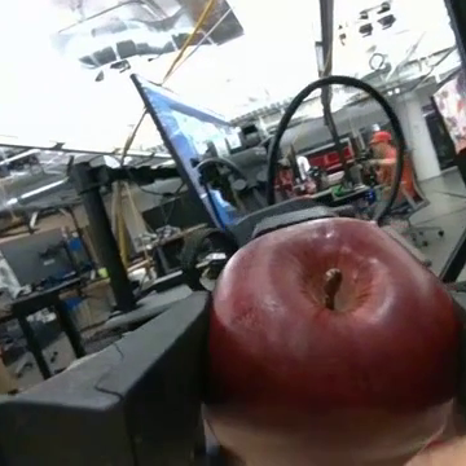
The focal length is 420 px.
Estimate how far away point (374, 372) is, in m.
0.081
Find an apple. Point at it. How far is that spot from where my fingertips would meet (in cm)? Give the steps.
Where the fingertips would meet: pixel (329, 310), depth ≈ 11.0 cm
Apple: pixel (334, 325), depth ≈ 8.5 cm
Ahead = object depth - fingertip depth = 8.5 - 11.0 = -2.5 cm
Right of the fingertips ≈ -0.1 cm
Down from the fingertips ≈ -0.1 cm
Distance = sqrt(ahead^2 + right^2 + down^2) = sqrt((-2.5)^2 + (-0.1)^2 + (-0.1)^2) = 2.5 cm
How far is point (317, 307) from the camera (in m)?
0.090
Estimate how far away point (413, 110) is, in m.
5.124
